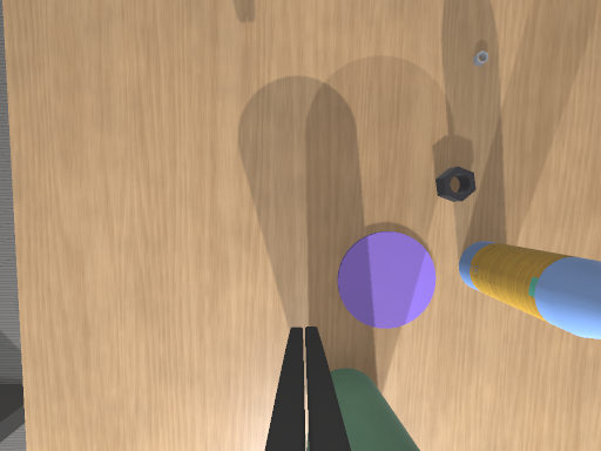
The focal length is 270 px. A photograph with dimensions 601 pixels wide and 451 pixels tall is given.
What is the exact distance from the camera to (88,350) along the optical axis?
0.237 meters

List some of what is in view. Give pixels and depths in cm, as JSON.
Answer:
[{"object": "bottle", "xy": [538, 283], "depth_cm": 16.4}, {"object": "coaster", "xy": [386, 280], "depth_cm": 23.6}, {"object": "nut", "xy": [463, 181], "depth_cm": 23.0}]

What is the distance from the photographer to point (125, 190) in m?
0.228

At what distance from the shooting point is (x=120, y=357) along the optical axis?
23.9 cm

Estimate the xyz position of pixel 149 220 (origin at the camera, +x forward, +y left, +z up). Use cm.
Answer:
(23.1, 13.1, 0.5)

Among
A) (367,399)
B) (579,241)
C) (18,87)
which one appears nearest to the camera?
(367,399)

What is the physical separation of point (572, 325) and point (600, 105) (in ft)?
0.703

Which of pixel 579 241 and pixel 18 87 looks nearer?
pixel 18 87

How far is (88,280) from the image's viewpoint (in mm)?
233

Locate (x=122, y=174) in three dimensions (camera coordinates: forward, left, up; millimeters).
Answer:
(227, 152, 44)

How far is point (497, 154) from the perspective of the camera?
0.770ft

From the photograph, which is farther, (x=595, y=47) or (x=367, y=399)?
(x=595, y=47)

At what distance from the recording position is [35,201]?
22.7 centimetres

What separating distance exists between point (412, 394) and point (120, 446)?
27.4 cm

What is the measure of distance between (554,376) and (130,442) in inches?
15.73

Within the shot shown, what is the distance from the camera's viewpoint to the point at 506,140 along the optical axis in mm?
234

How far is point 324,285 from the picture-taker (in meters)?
0.239

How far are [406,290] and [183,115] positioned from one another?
0.806 feet
